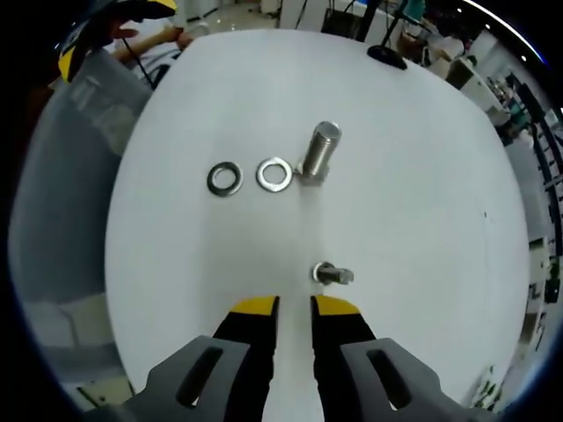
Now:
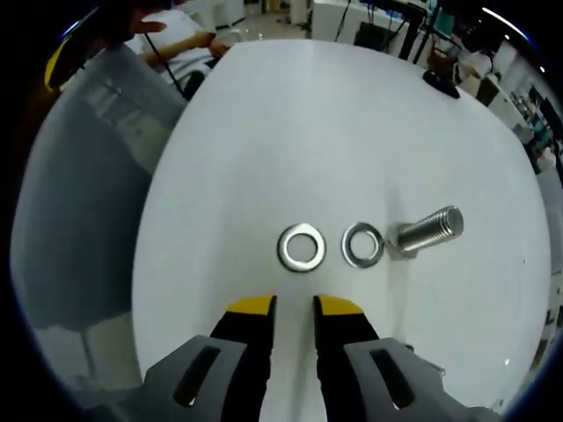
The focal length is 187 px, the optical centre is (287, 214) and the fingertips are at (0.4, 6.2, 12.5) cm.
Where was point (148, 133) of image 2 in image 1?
[122, 122]
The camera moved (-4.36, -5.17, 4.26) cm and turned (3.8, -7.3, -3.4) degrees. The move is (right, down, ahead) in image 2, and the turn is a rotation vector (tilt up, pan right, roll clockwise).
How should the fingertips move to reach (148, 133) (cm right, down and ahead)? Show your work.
Match in image 1: (122, 122)
Lens distortion: too large to triangulate
Depth ≈ 16.7 cm
Right of the camera ≈ -17.3 cm
Down from the camera ≈ -10.1 cm
From the fingertips = (right, down, depth) - fingertips = (-17.3, -10.1, 16.7) - (0.4, 6.2, 12.5) = (-17.7, -16.3, 4.2) cm
Between the fingers? no
